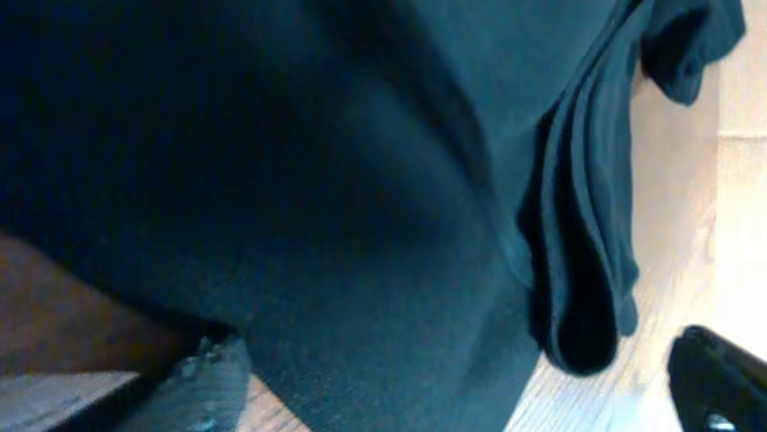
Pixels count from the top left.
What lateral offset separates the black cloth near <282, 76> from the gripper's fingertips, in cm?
3.2 cm left to line up with the black cloth near <282, 76>.
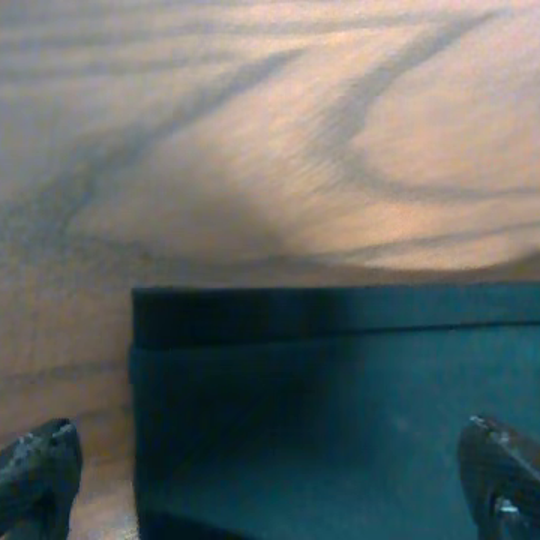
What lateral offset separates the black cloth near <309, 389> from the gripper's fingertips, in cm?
1.1 cm right to line up with the black cloth near <309, 389>.
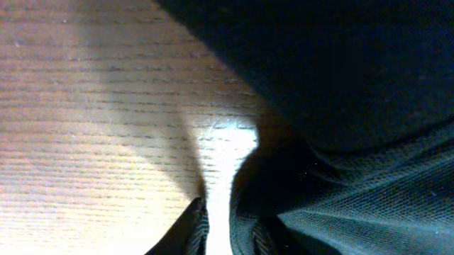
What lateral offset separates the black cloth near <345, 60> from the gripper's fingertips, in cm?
2.8 cm right to line up with the black cloth near <345, 60>.
